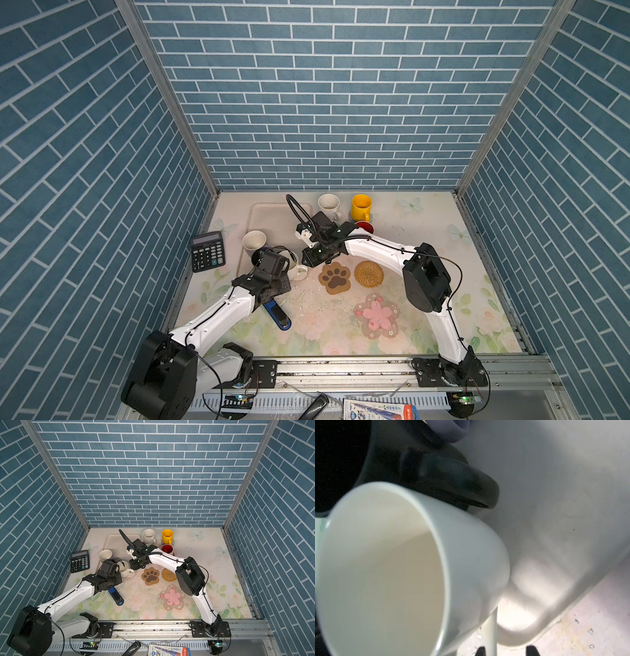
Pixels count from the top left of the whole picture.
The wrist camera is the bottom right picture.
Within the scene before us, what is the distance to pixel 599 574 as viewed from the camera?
5.26 inches

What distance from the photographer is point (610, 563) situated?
13.0cm

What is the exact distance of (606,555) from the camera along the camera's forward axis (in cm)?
13.2

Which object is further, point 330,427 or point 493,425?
point 493,425

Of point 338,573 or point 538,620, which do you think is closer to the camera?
point 338,573

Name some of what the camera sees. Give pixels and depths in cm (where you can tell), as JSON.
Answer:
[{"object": "cream cup", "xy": [387, 584]}, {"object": "black cup", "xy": [323, 436], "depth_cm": 14.5}]

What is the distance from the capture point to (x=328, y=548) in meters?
0.109

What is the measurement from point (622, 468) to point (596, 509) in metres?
0.032

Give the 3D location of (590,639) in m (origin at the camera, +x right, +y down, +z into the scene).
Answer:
(0.089, 0.071, 0.136)

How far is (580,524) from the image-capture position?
141mm

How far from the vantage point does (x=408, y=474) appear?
113 mm

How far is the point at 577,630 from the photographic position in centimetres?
14.0

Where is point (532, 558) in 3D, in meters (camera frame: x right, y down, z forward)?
(0.051, 0.016, 0.159)

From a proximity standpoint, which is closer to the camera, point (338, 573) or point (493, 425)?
point (338, 573)

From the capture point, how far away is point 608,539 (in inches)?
5.17

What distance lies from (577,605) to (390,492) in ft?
0.465

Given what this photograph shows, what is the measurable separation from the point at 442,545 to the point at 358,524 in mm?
59

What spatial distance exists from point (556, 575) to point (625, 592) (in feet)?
0.161
